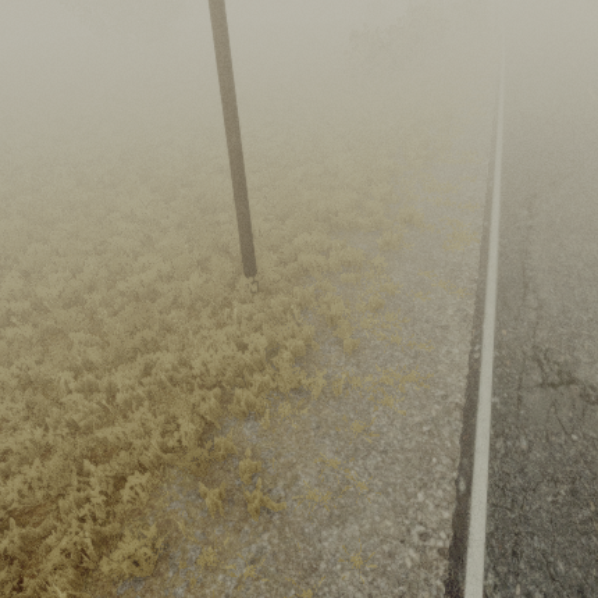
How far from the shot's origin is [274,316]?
886 cm

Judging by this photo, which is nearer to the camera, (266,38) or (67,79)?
(67,79)

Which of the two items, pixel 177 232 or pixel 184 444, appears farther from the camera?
pixel 177 232

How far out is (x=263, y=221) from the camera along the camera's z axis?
11.2 m

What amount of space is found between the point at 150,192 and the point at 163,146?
3.75 meters

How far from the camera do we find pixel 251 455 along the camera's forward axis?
6391mm

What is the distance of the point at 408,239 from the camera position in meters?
11.0

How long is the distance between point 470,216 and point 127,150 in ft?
43.3

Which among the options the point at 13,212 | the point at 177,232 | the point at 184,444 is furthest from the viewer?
the point at 13,212

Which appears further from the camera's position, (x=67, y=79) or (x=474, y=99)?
(x=67, y=79)

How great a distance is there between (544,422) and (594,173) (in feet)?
32.6

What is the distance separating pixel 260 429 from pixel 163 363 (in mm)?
2152

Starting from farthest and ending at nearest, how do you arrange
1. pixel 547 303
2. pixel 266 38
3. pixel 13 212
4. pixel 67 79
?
pixel 266 38 > pixel 67 79 > pixel 13 212 > pixel 547 303

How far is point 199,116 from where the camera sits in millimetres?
20496

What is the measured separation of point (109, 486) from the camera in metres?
5.86

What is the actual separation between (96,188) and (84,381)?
8.85 metres

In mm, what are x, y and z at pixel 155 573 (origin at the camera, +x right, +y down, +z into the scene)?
(-1671, 3144, 5225)

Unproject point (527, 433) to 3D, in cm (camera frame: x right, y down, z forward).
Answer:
(311, 181, 638)

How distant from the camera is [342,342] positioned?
8.16 m

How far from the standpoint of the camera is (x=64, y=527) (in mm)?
5575

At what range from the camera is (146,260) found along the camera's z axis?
32.7ft
